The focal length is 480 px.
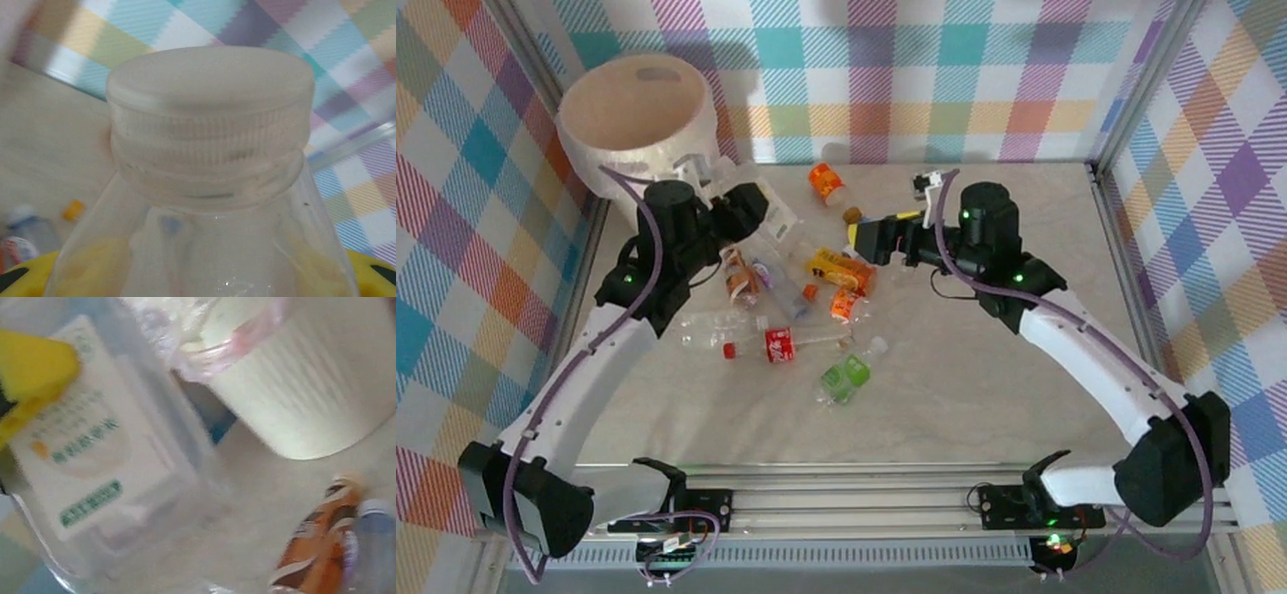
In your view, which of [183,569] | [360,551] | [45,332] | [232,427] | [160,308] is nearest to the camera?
[45,332]

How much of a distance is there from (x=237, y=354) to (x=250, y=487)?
222 millimetres

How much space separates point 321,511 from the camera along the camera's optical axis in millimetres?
469

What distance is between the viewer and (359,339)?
19.68 inches

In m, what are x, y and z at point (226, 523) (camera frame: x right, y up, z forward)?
(0.038, -0.103, 0.628)

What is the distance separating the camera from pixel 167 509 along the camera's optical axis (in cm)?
20.4

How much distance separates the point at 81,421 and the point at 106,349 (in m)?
0.034

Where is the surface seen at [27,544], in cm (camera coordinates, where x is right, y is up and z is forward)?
(-25.1, -14.8, 71.3)

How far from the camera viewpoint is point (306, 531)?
45.3 centimetres

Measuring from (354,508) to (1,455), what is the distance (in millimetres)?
356

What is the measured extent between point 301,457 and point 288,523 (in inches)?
3.79

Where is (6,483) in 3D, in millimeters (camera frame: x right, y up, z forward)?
(-87, -17, 221)

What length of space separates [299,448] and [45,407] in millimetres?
421

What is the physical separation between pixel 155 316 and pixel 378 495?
293mm

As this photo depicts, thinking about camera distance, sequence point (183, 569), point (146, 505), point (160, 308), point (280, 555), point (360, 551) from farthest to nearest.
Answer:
point (183, 569)
point (280, 555)
point (160, 308)
point (360, 551)
point (146, 505)

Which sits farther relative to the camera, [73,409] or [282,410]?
[282,410]

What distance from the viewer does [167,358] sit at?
19.99 inches

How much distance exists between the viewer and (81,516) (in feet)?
0.679

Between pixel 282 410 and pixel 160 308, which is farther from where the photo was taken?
pixel 282 410

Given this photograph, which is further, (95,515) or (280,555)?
(280,555)

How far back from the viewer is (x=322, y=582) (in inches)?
16.42

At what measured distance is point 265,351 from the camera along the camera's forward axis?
0.477m

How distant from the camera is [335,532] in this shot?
44.4 centimetres
